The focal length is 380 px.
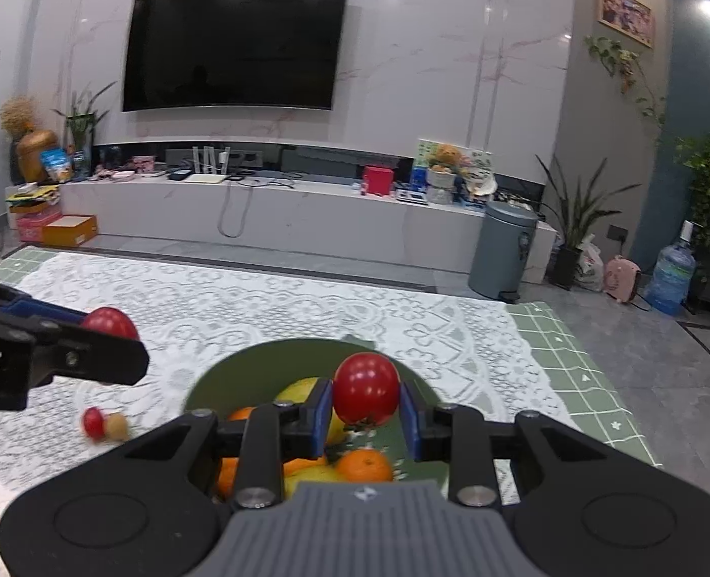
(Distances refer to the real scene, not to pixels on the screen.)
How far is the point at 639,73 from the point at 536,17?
73.8 centimetres

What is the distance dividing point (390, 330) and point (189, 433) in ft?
1.489

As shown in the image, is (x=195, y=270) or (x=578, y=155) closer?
(x=195, y=270)

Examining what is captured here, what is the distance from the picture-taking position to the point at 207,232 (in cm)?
179.8

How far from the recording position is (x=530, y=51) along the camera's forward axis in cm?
155.7

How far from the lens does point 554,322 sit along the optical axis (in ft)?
1.972

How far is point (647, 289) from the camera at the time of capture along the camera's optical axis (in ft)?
6.087

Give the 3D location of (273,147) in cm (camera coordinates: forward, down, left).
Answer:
(188.9, -75.1, 43.6)

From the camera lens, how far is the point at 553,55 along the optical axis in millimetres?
1550

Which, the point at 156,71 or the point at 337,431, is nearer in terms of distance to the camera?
the point at 337,431

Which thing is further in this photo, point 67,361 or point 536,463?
point 67,361

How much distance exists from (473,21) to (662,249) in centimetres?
187.2

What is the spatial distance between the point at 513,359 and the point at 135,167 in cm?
222.8

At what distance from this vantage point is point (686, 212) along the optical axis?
1770 mm

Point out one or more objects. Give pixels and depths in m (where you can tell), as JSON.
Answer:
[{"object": "bowl", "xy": [252, 363], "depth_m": 0.315}, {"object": "small red fruit", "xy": [93, 422], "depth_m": 0.271}, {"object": "white lace tablecloth", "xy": [252, 312]}]

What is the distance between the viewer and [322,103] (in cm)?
168.2

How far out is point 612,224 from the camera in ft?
6.333

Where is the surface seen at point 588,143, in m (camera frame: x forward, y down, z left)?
(1.730, -0.829, -1.304)
